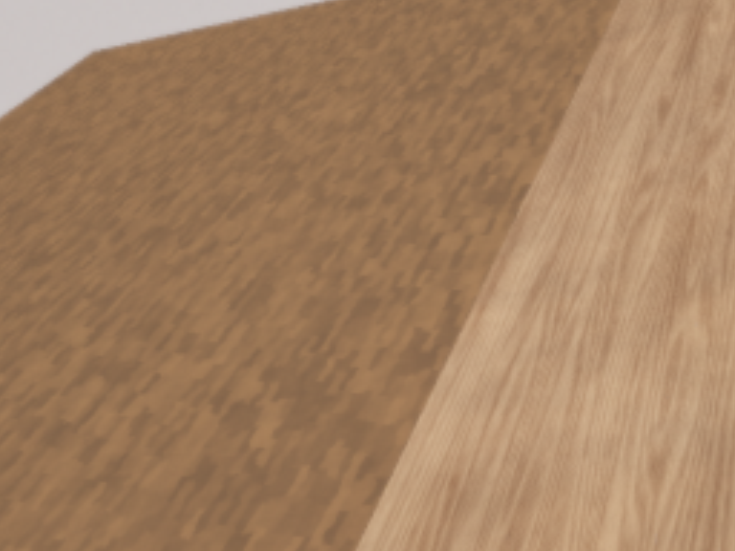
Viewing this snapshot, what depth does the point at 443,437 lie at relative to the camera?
0.54 metres

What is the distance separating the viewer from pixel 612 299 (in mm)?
591

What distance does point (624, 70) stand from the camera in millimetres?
884

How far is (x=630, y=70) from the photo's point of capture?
2.884 feet

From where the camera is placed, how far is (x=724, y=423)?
463 mm

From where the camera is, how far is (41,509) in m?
2.44
